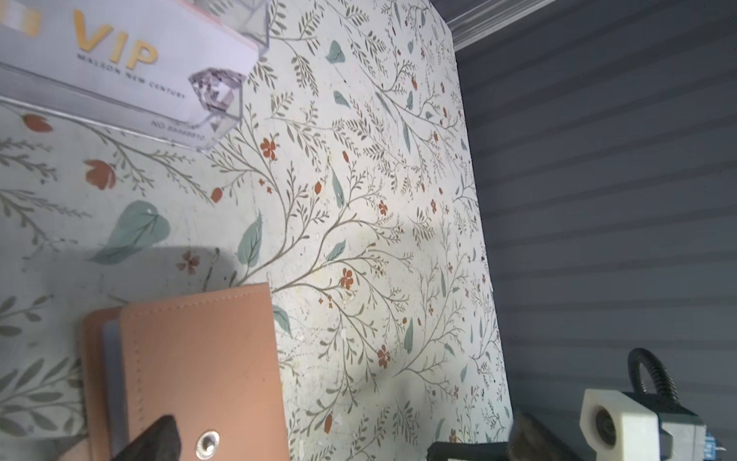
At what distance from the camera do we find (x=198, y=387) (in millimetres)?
119

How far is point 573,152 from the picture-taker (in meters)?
0.590

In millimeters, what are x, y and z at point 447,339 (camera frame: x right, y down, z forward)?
(92, 122, 400)

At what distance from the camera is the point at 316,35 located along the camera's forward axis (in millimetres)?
275

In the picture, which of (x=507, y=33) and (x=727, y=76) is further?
(x=507, y=33)

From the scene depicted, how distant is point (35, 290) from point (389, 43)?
1.270 feet

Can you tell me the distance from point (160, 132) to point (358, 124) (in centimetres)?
19.0

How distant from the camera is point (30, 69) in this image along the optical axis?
0.348 feet

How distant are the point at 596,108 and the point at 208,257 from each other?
637 mm

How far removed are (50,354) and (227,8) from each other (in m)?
0.138

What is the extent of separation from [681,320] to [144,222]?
678 millimetres

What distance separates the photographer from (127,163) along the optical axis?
13.9 centimetres

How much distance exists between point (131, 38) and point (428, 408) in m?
0.348

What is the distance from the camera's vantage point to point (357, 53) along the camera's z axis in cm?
32.8

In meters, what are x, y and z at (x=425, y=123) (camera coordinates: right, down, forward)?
(0.073, -0.132, 0.453)

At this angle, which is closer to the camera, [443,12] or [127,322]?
[127,322]

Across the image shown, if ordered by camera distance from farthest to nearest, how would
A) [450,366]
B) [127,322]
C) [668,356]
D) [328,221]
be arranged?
[668,356]
[450,366]
[328,221]
[127,322]

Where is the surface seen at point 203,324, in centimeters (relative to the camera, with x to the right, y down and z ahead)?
(-6.5, 3.4, 12.5)

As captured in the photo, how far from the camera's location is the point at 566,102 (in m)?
0.596

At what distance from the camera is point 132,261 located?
0.439 ft

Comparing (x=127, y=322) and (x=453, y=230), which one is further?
(x=453, y=230)

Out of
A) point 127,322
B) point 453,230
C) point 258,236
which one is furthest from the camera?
point 453,230

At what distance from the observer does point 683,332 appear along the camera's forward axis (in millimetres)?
514
